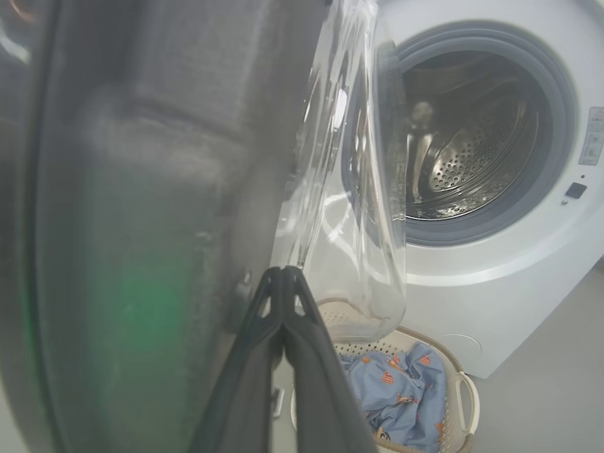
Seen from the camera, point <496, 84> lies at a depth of 16.4 inches.
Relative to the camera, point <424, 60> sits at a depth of 16.3 inches.
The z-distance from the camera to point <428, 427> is 20.0 inches.
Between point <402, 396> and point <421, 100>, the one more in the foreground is point <421, 100>.
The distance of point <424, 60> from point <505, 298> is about 17.2 inches.
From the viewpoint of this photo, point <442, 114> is 18.1 inches away.
